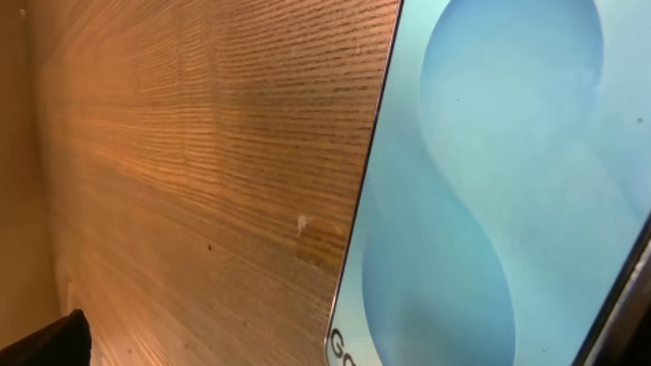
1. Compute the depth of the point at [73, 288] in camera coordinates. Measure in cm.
About 59.2 cm from the camera.
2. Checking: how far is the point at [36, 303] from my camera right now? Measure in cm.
Roughly 75.4 cm.
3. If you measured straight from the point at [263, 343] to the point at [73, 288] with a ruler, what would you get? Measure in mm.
It's about 517 mm.
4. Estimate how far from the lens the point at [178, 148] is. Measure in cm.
I'd estimate 24.0 cm.
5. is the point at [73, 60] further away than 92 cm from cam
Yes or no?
no
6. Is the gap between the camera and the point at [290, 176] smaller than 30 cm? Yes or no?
yes
